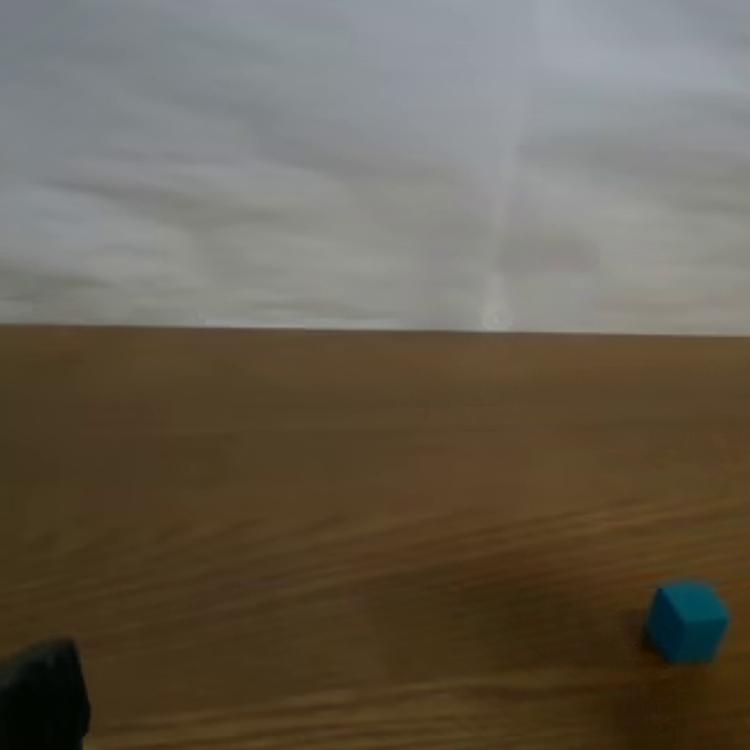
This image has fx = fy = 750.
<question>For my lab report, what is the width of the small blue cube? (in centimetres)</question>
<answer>3.9</answer>
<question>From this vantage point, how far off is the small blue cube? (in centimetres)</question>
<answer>34.9</answer>
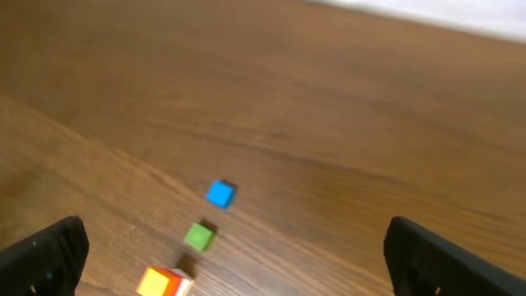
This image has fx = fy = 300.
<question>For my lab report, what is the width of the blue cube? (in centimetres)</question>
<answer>3.5</answer>
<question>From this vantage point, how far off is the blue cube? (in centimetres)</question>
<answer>38.6</answer>
